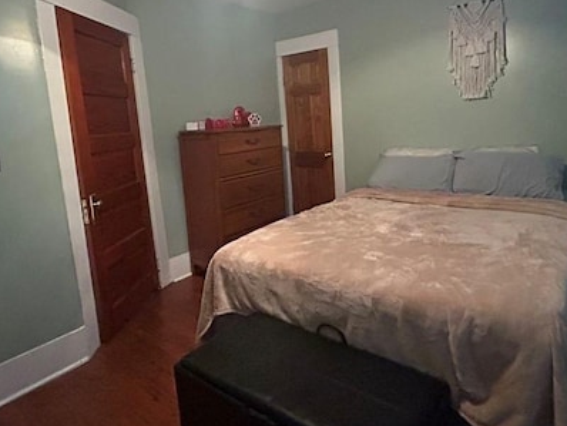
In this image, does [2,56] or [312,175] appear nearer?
[2,56]

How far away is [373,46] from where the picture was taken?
299cm

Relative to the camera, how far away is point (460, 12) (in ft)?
8.19

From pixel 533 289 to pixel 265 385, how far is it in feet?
2.88

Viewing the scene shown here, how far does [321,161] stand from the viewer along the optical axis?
3.60 meters

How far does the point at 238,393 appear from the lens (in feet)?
4.00

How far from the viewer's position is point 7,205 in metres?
1.85

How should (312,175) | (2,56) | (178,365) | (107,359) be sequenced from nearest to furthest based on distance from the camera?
(178,365) < (2,56) < (107,359) < (312,175)

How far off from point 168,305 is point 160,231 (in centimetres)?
59

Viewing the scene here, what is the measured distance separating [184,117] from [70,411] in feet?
6.81

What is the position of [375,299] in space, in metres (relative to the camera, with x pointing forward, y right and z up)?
(1.29, 0.32, -0.28)

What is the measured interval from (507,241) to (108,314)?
223 cm

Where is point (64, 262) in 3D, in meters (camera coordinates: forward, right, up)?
(2.11, -1.16, -0.24)

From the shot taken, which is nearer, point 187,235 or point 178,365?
point 178,365

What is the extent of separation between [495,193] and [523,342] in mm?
1499

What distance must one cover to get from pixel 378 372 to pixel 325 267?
0.41m

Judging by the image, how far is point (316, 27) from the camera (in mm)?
3298

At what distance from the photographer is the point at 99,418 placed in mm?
1811

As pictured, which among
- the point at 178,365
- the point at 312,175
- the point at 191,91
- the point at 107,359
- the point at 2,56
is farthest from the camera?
the point at 312,175

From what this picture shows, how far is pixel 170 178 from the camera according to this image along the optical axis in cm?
307

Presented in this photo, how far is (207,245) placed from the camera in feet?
10.1

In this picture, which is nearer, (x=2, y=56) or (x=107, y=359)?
(x=2, y=56)

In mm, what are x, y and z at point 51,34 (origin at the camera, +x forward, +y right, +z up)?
(1897, -1205, 947)
